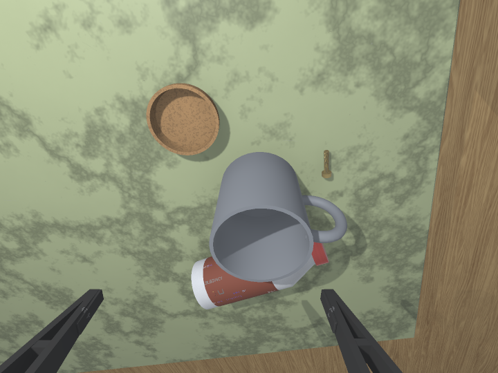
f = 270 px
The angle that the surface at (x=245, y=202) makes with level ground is 90°.
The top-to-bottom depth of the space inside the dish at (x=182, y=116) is 1.2 cm.
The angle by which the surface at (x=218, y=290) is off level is 24°.
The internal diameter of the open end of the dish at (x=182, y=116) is 5.7 cm.
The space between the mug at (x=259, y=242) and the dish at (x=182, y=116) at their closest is 2.9 cm.
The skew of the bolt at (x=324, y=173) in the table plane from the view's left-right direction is 81°.
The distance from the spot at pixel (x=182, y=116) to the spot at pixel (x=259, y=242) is 14.0 cm.
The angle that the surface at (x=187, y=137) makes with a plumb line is 90°.
